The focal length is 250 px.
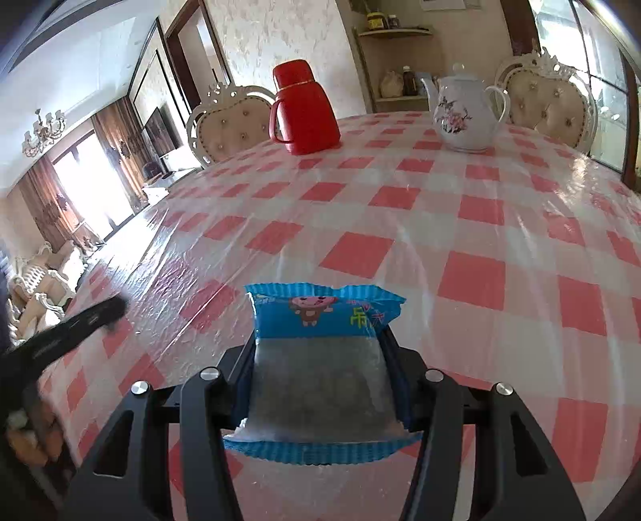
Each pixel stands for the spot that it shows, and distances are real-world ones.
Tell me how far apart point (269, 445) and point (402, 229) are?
22.2 cm

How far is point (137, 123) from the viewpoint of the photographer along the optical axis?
322.4cm

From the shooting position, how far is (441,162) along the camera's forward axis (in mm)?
342

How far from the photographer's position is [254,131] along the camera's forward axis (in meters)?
1.117

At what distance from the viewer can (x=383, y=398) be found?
0.251ft

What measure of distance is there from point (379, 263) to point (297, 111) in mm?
437

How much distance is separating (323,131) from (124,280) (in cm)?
51.1

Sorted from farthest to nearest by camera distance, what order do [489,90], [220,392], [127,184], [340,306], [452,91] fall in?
[127,184] > [452,91] > [489,90] > [340,306] > [220,392]

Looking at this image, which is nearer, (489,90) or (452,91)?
(489,90)

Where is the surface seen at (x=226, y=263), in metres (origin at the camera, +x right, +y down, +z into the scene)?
(-0.111, -0.003, 0.273)

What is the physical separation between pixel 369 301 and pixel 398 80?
4.104 ft

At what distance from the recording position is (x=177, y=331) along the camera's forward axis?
0.209 m

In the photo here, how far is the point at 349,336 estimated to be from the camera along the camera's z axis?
0.092m

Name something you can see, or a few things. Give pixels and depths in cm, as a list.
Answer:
- red-checked table [473,209]: 23.5 cm
- red flask [307,116]: 47.5 cm

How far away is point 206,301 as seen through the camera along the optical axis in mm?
231

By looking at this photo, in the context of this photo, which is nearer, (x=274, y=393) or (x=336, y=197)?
(x=274, y=393)

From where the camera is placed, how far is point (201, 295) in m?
0.241

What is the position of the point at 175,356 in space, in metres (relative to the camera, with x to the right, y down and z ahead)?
(-0.134, 0.083, 0.186)
